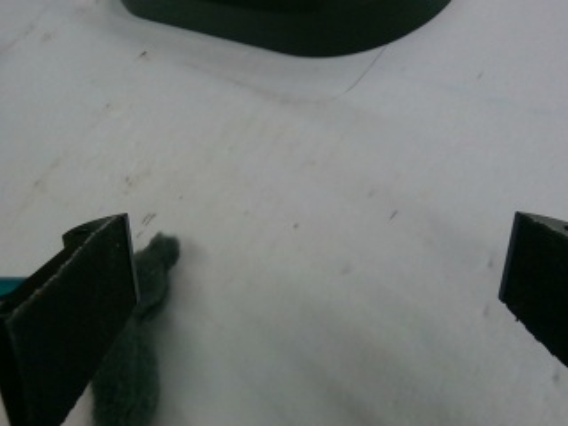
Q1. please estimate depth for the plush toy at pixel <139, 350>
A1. 172 mm.

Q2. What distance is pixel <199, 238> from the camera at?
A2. 192 mm.

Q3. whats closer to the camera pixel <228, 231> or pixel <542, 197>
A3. Pixel <542, 197>.

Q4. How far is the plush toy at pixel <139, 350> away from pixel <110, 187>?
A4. 101 mm.

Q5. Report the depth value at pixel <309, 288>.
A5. 165 mm.

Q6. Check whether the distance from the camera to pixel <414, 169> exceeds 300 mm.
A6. No.

